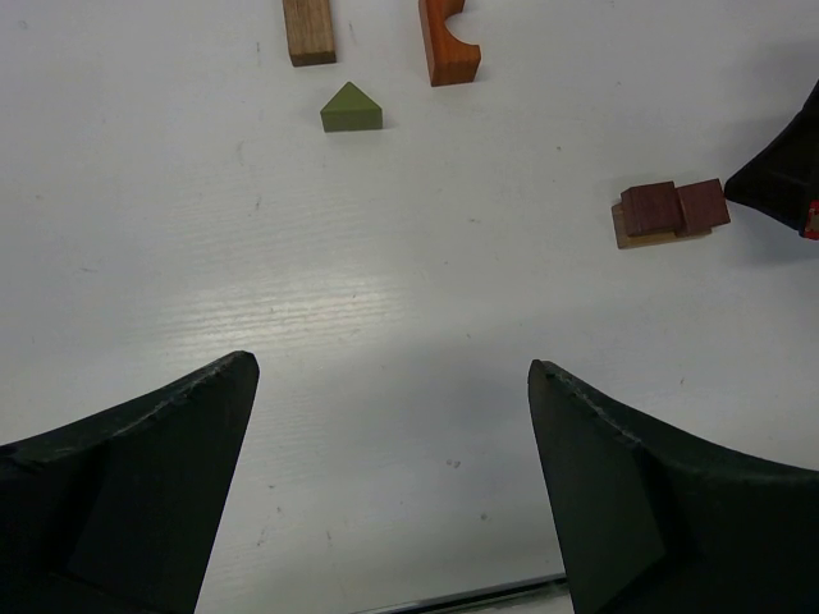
the dark brown cube at 653,210 width across = 3.4 centimeters.
the olive-green triangle at 351,109 physical width = 3.3 centimeters.
the brown rectangle at 309,18 / the olive-green triangle at 351,109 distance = 7.3 centimeters.
